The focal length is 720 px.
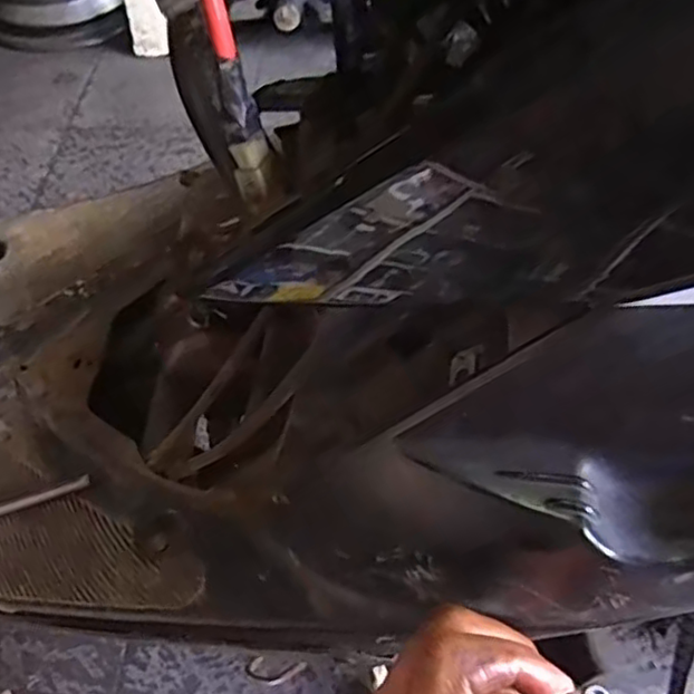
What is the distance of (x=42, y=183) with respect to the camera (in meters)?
1.090

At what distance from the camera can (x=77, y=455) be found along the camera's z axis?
469 millimetres

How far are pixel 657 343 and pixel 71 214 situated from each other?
0.552 metres

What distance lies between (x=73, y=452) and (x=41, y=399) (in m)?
0.068

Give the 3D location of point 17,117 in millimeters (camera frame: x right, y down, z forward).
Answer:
(-554, -378, 1196)

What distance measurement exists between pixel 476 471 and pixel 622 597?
0.211 feet

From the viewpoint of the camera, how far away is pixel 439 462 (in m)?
0.265

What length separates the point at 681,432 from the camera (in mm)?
230

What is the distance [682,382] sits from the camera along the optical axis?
0.729 feet

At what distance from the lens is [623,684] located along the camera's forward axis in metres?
0.607

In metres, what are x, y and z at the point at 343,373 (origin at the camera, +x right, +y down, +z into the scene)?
(-0.003, 0.012, 0.301)

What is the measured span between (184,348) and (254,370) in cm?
4.1

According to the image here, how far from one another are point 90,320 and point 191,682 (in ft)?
1.122

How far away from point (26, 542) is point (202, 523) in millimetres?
131

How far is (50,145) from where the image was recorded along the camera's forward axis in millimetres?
1151

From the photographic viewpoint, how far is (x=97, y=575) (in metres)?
0.394

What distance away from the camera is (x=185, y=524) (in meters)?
0.396

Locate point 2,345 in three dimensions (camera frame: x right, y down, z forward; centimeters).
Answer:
(-28.0, -0.1, 55.5)
